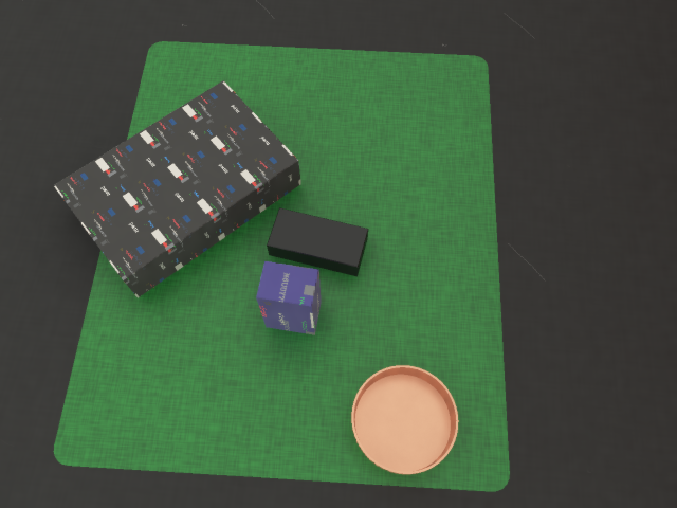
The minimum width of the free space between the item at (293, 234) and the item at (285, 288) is 3.7 cm.
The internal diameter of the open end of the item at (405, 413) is 9.4 cm.
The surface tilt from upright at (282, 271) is 90°.
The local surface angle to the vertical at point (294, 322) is 0°.
